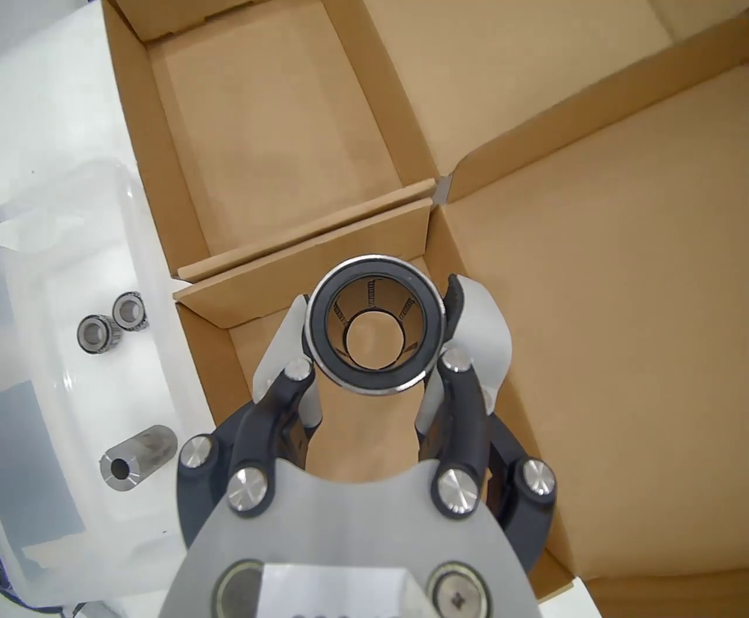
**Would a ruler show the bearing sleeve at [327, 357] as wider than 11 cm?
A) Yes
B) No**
B) No

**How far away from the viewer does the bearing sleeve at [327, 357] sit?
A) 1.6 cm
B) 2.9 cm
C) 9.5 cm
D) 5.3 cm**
C) 9.5 cm

